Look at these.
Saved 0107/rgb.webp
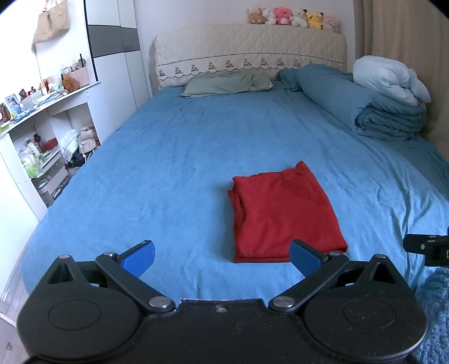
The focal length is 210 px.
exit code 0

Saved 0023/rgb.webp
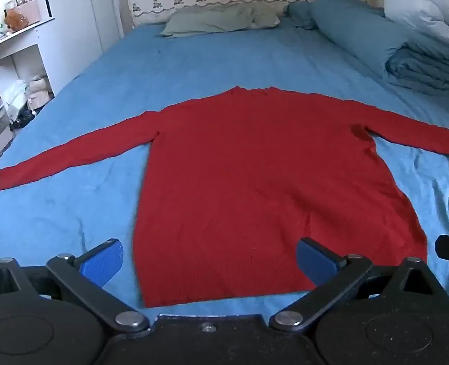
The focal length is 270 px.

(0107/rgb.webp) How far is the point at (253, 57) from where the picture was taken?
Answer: 1552 millimeters
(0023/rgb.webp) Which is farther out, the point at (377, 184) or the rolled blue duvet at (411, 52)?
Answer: the rolled blue duvet at (411, 52)
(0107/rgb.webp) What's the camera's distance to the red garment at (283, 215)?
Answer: 447 millimeters
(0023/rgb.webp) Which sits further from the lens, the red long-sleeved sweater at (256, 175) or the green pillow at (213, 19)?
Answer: the green pillow
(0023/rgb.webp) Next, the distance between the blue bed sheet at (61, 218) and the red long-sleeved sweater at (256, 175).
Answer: 351 millimeters
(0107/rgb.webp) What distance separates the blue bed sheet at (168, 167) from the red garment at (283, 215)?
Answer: 392 millimeters
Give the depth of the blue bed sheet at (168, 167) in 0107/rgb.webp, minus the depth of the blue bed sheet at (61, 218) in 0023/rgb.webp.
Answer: 245 millimeters
